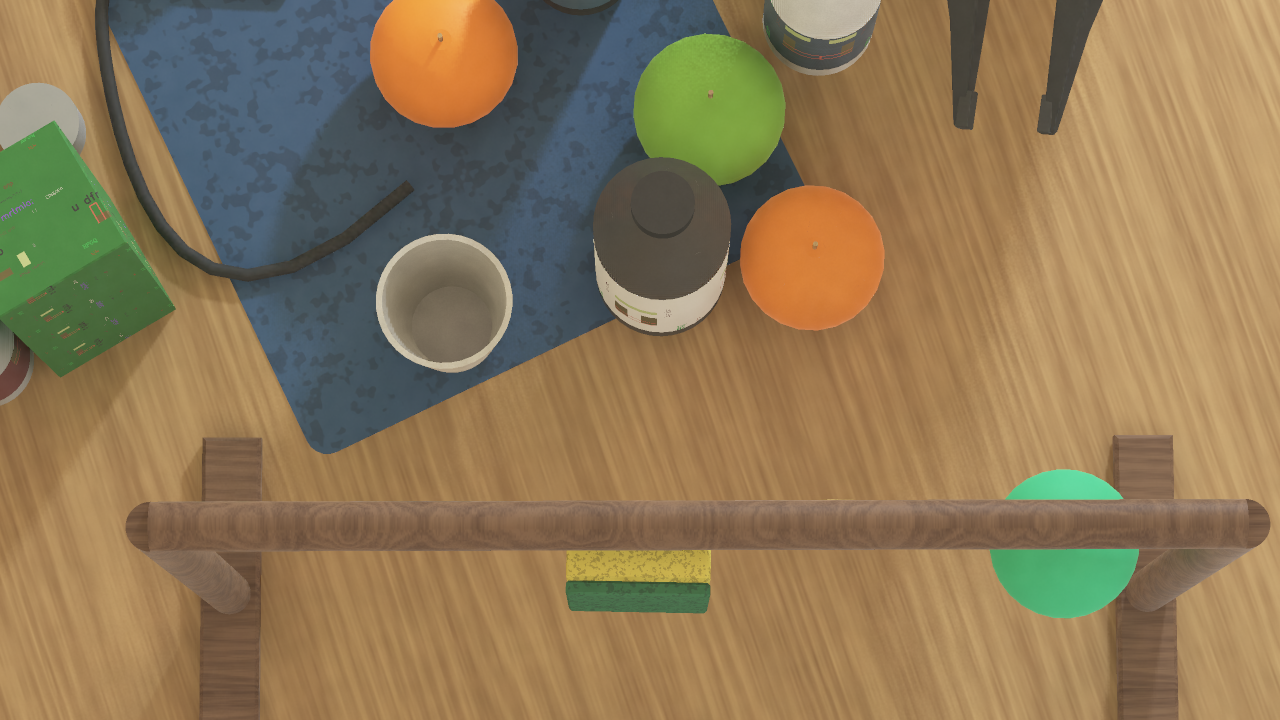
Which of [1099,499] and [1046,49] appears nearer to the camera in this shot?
[1099,499]

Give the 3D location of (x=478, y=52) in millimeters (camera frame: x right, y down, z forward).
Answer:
(-81, -155, 2124)

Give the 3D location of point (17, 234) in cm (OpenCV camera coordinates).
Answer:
(-29.0, -5.8, 196.4)

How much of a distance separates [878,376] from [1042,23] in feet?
0.671

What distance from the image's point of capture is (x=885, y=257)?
2.176 metres

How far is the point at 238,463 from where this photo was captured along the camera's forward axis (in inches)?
84.63

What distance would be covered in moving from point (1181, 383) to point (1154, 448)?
4.0 cm

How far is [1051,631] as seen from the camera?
2.150m

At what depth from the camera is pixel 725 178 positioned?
213.7 cm

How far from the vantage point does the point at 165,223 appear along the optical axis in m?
2.172

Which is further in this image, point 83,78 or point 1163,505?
point 83,78

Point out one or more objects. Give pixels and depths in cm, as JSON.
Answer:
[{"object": "sponge", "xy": [638, 580], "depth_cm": 180.4}]

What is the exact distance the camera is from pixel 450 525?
1783mm

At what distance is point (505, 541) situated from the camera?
1.785m

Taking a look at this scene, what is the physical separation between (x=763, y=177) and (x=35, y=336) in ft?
1.287

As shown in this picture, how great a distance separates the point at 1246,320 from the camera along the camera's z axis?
7.125 ft

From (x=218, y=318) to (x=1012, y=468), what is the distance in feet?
1.363

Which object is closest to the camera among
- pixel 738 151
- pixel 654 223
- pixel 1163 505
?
pixel 1163 505
